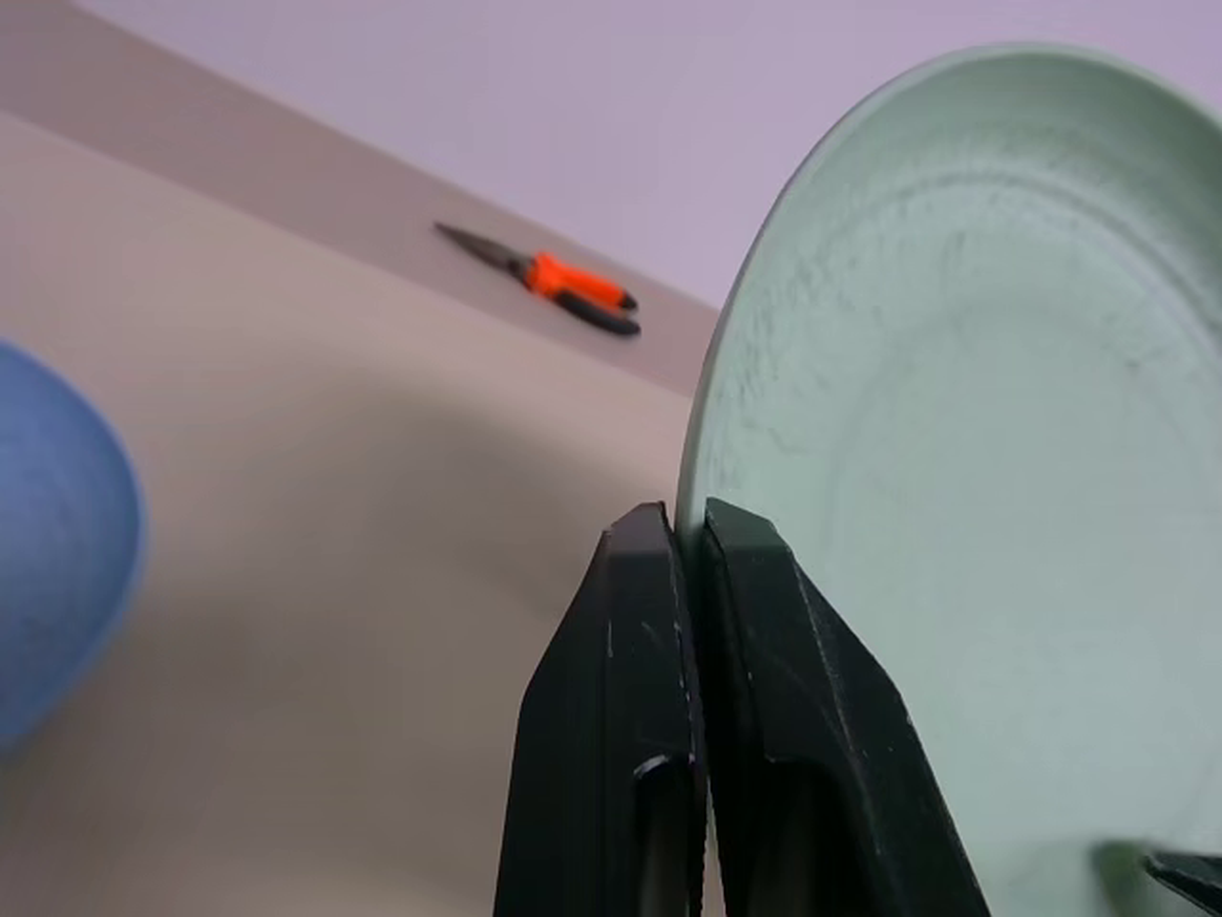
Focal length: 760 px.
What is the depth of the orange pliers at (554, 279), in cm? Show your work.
Actual size ≈ 15.4 cm
Edges: (442, 223), (630, 317)
Size in pixels = √((630 - 442)² + (317 - 223)²) = 210 px
Depth = focal length × actual size / size in pixels = 760 × 15.4 / 210 = 55.7 cm
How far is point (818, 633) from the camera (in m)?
0.070
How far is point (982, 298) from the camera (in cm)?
14.9
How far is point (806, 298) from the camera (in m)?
0.128
